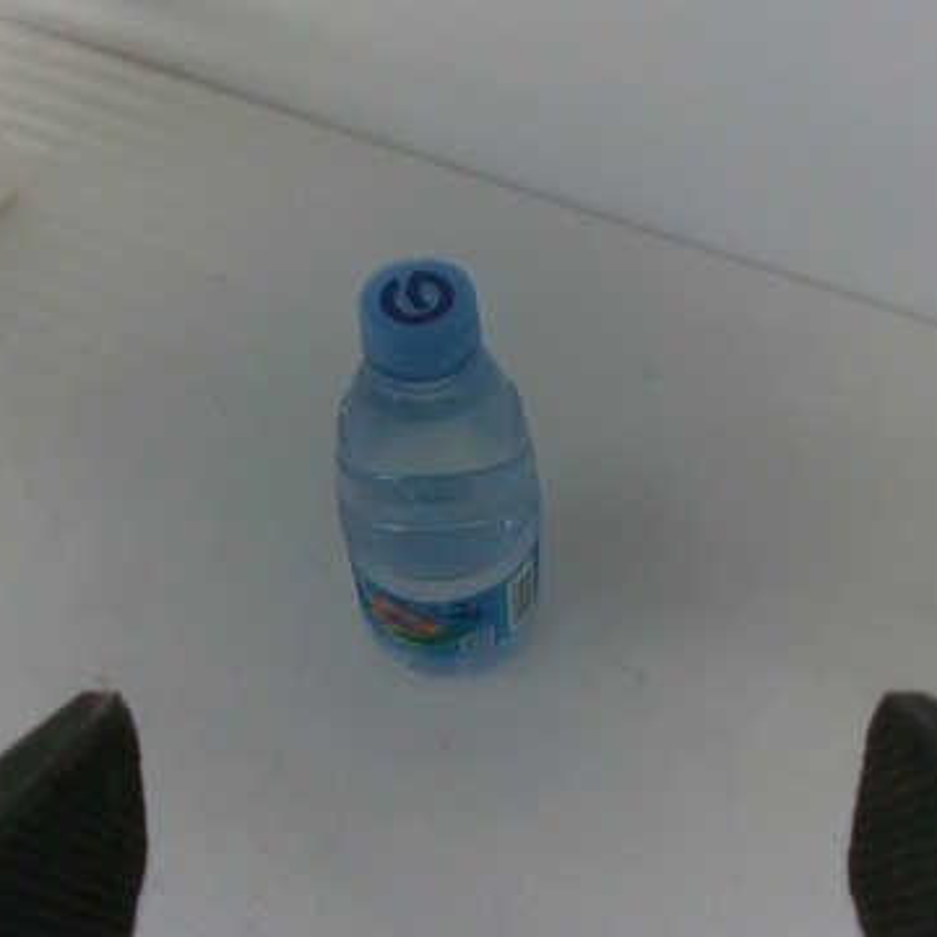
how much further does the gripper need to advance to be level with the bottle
Approximately 205 millimeters.
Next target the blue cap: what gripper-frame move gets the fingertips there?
Left: 11 millimeters, up: 4 millimeters, forward: 183 millimeters.
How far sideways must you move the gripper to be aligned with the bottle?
Left: 6 millimeters.
